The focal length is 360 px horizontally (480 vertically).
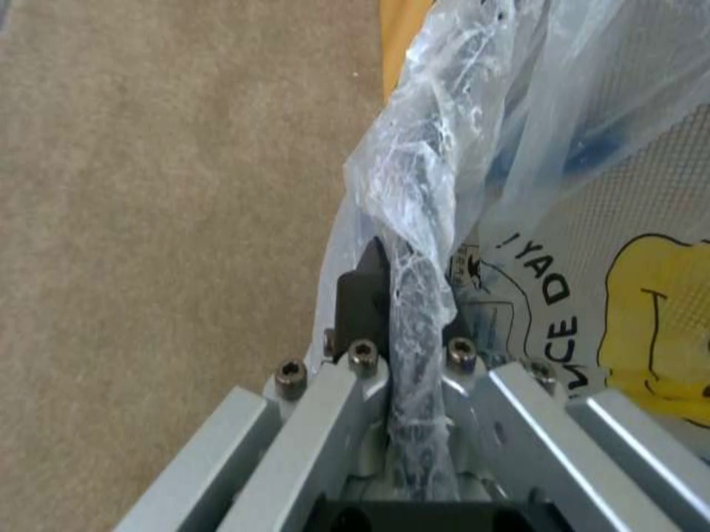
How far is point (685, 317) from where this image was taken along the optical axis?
0.620ft

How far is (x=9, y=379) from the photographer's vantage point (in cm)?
34.8

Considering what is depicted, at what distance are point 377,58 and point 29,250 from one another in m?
0.54

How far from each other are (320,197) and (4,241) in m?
0.36

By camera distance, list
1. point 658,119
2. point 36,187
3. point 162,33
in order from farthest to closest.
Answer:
point 162,33, point 36,187, point 658,119

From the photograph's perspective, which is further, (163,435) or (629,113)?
(163,435)

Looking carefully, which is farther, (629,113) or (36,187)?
(36,187)

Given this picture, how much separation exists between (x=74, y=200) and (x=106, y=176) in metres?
0.04

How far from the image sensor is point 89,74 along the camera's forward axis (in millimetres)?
467

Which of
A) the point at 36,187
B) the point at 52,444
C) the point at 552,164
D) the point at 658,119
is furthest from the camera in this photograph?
the point at 36,187

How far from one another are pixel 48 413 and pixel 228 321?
181mm

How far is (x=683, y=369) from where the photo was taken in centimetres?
18.8

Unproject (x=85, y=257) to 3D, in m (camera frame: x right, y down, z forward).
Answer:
(-0.306, -0.008, 0.402)

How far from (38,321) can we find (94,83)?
242mm

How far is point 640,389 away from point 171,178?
49.4 centimetres

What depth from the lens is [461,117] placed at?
0.12m

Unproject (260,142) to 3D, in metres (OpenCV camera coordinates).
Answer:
(-0.138, -0.134, 0.519)

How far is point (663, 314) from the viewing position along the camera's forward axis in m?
0.20

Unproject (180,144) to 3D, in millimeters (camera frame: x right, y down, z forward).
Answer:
(-235, -122, 479)

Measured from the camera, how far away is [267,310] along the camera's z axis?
450 millimetres

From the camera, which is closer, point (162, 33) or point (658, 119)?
point (658, 119)

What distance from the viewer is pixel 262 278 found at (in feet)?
1.51

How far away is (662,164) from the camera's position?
0.18 metres
